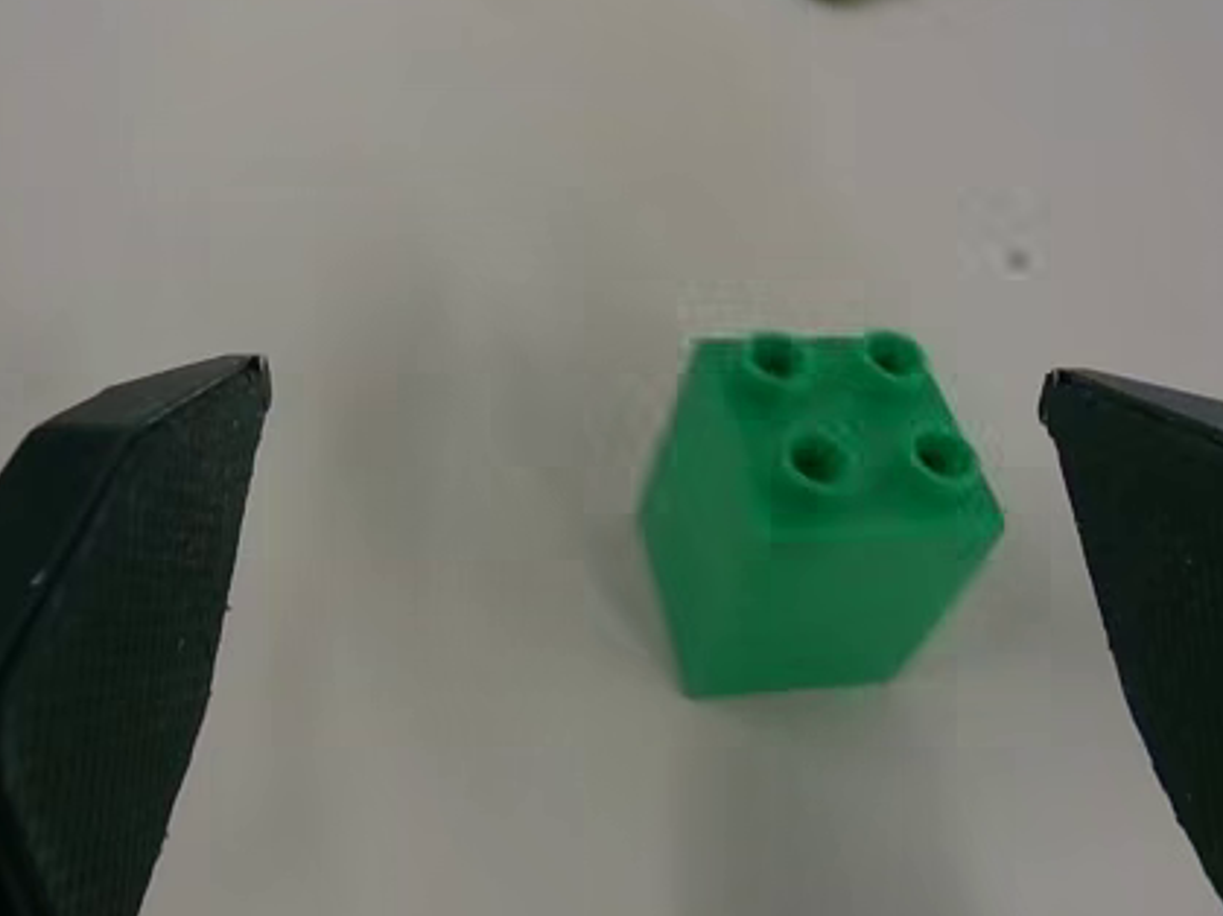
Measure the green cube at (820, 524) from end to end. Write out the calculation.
Actual span ~ 4.8 cm
Edge pixels: (804, 335), (834, 687)
Span in the image = sqrt((834 - 804)**2 + (687 - 335)**2) = 353 px
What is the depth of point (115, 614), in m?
0.069
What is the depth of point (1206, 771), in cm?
7.6
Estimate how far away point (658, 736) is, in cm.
14.9
